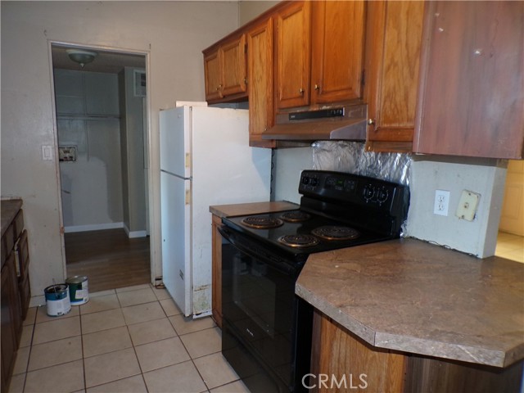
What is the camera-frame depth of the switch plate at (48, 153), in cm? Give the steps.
Edge pixels: (47, 145), (47, 160)
Actual size across the line of sight ≈ 12.1 cm
Size in the image = 160 − 145 = 15 px
Focal length ≈ 360 px
Distance = focal length × actual size / size in the image = 360 × 12.1 / 15 = 290.4 cm
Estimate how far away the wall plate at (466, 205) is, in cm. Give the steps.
Edge pixels: (472, 191), (463, 219)
Actual size across the line of sight ≈ 13.4 cm
Size in the image = √((472 − 463)² + (219 − 191)²) = 29 px
Distance = focal length × actual size / size in the image = 360 × 13.4 / 29 = 166.3 cm
